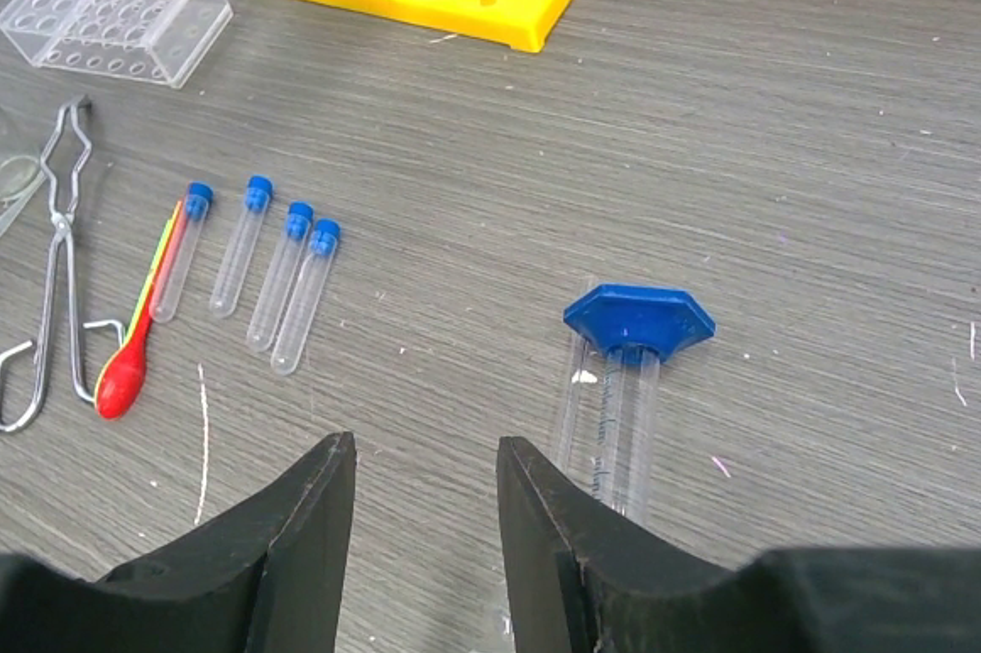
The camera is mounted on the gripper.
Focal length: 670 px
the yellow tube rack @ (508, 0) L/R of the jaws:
right
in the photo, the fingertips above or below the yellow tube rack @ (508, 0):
below
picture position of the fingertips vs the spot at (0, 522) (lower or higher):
higher
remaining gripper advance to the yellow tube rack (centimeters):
33
